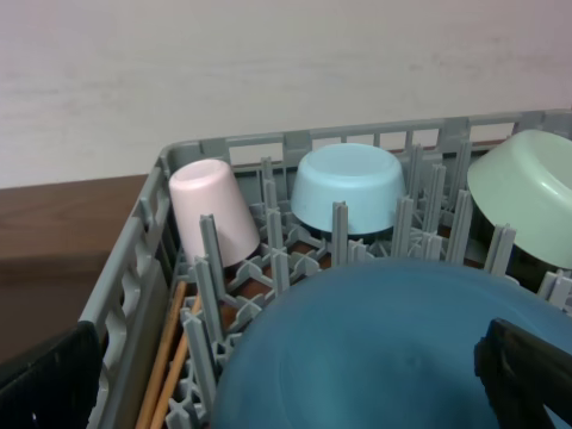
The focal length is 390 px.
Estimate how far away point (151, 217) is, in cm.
32.0
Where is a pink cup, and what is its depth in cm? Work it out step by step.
Position in the image: (206, 194)
Edge pixels: (196, 162), (228, 265)
Size in the image = √((228 − 196)² + (265 − 162)²) = 108 px
Physical size ≈ 9.8 cm
Distance = focal length × physical size / size in the image = 390 × 9.8 / 108 = 35.4 cm
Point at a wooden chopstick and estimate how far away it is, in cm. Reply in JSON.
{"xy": [180, 358], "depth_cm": 27.3}
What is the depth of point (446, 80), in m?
0.58
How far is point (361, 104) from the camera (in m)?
0.58
